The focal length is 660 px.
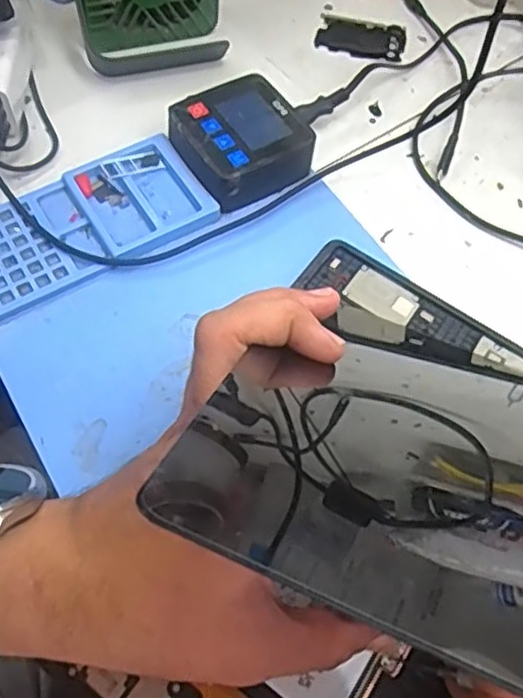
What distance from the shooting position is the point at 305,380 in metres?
0.251

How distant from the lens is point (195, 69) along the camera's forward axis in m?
0.449

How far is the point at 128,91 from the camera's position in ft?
1.447

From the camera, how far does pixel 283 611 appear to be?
0.832 feet

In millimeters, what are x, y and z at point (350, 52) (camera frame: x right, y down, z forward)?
(65, -218, 479)

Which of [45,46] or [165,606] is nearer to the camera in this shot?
[165,606]

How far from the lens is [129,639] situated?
0.770 ft

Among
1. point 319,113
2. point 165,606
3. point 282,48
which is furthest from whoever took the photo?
point 282,48

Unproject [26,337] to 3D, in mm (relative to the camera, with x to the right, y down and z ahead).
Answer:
(-121, -6, 336)

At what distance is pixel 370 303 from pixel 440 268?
0.059 metres

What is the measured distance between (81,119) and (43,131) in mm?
35

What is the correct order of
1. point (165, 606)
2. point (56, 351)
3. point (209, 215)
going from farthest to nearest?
1. point (209, 215)
2. point (56, 351)
3. point (165, 606)

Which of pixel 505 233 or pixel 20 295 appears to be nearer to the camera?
pixel 20 295

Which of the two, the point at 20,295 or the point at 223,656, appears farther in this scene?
the point at 20,295

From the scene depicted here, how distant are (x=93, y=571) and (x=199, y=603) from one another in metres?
0.039

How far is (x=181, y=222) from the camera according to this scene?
0.373 m

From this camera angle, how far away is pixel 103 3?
1.382ft

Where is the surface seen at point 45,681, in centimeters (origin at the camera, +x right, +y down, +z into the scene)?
(-15.5, 23.6, 48.4)

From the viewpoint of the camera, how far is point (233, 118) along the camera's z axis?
0.382 metres

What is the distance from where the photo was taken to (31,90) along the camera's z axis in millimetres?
423

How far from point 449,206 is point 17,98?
283 mm

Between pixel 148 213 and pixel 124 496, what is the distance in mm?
184

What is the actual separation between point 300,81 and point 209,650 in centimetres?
37.8
